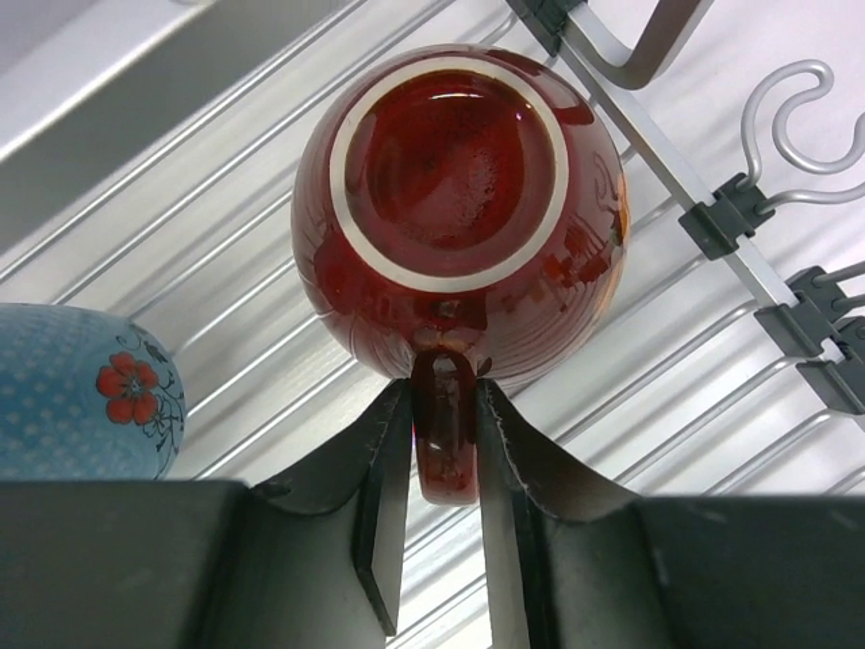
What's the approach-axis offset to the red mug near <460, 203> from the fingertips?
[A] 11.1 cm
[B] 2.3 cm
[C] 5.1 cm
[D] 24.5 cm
[B] 2.3 cm
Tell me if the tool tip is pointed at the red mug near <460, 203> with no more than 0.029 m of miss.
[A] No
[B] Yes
[A] No
